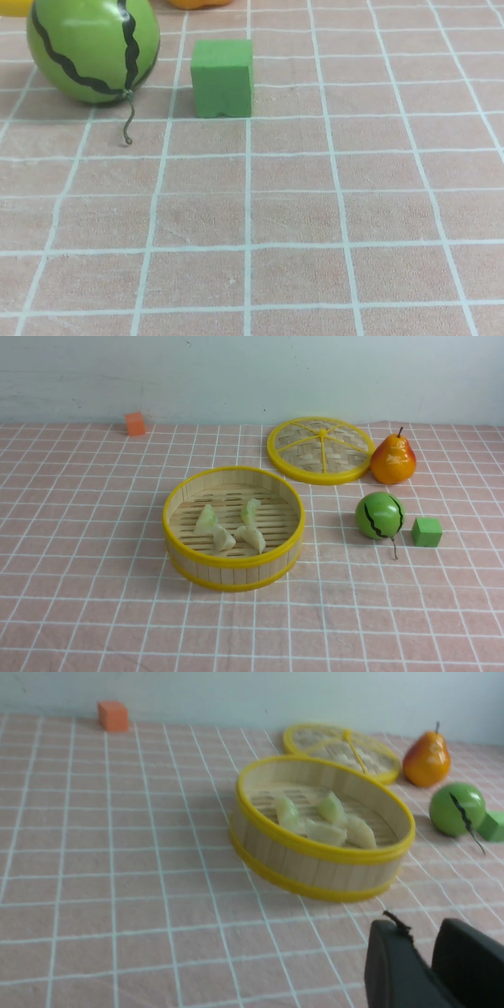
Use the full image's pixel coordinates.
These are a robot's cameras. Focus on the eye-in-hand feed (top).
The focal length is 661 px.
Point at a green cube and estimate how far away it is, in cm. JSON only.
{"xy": [222, 78], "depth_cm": 39.7}
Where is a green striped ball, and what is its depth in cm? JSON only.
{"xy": [93, 40], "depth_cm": 37.7}
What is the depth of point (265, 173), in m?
0.371
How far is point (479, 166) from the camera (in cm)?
37.4
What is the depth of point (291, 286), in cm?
30.6
